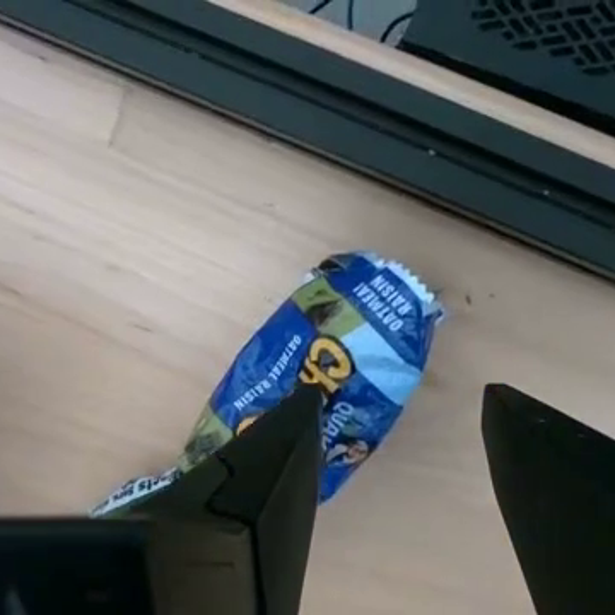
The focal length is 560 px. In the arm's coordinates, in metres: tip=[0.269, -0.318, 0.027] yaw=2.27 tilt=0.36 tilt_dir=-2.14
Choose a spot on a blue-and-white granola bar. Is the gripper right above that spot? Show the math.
Blue-and-white granola bar: pixel (357, 380)
Spot straight below the gripper: (404, 400)
Error right in the image ≈ -0.010 m
Error up in the image ≈ 0.004 m
Image right, in the arm's axes = (cos(yaw), sin(yaw)) = (cos(2.27), sin(2.27)) = (-0.644, 0.765)
Image up, in the arm's axes = (-sin(yaw), cos(yaw)) = (-0.765, -0.644)
Move = error right * image right + error up * image up = -0.010 * (-0.644, 0.765) + 0.004 * (-0.765, -0.644) = (0.003, -0.010) m
Goal = tip + move = (0.269, -0.318) + (0.003, -0.010) = (0.272, -0.328) m
Length of the move = sqrt(0.003^2 + (-0.010)^2) = 0.010 m
Lined up (within 0.02 m)? 0.010 < 0.02, so yes
